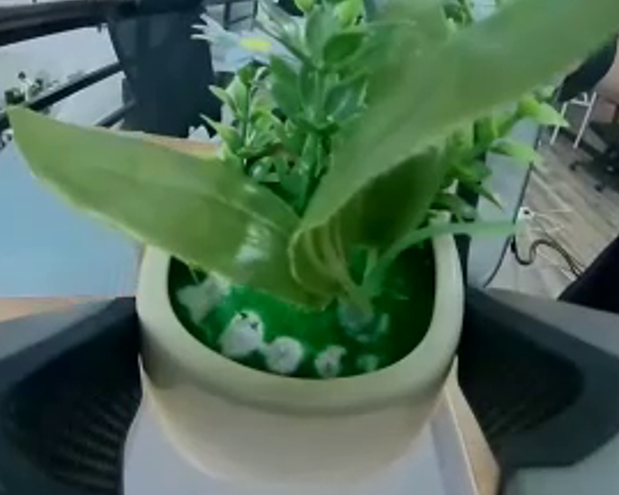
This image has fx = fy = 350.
I'm wondering how far the spot at x=67, y=44 is from the spot at x=569, y=231. Report lengths in millimetres. Roughly is fine.
Answer: ~7725mm
Work out whether the spot at x=28, y=235 or the spot at x=569, y=231 is the more distant one.
Answer: the spot at x=569, y=231
Which of the spot at x=67, y=44 or the spot at x=539, y=275 is the shorter distance from the camera?
Answer: the spot at x=539, y=275
From where this photo was taken, how far away is the spot at x=116, y=10? Report lengths in millimetres. Roughly is fine.
Answer: ~692mm
